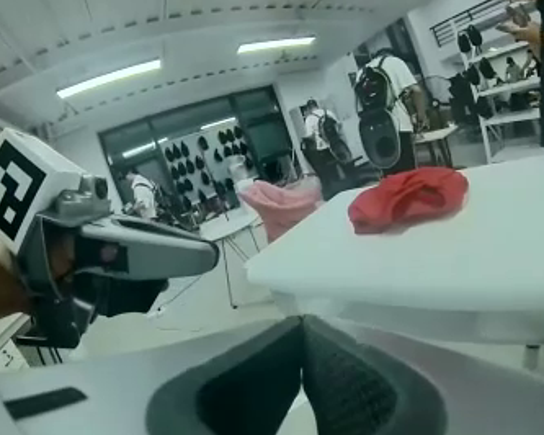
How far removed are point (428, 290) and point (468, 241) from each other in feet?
0.44

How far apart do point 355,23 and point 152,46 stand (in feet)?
10.40

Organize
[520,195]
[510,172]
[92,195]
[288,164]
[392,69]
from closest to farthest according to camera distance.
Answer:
1. [92,195]
2. [520,195]
3. [510,172]
4. [392,69]
5. [288,164]

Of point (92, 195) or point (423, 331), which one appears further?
point (423, 331)

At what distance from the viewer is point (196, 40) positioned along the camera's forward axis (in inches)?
109.28

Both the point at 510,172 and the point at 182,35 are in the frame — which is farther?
the point at 182,35

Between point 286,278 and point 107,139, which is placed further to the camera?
point 107,139

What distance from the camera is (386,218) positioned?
47.7cm

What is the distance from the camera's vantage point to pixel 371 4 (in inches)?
111.07

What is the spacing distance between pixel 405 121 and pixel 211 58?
3237 mm

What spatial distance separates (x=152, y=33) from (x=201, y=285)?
2.80 m

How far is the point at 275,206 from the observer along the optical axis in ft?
7.00

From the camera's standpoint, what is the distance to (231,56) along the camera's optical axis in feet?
11.88

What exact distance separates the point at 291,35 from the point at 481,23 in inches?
110.07

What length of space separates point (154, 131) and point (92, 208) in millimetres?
4780

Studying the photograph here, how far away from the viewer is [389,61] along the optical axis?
5.389 ft

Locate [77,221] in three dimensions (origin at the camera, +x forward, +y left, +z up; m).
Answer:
(0.165, 0.148, -0.005)

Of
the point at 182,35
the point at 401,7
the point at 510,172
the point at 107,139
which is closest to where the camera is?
the point at 510,172

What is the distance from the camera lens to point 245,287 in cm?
232.3

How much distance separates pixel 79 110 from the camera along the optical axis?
3304mm

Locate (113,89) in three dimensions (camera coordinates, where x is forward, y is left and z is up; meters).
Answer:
(3.205, 2.479, 1.901)

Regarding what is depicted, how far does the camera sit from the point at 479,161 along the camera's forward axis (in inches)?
111.48

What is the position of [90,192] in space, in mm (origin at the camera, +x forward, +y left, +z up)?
(193, 159, 20)
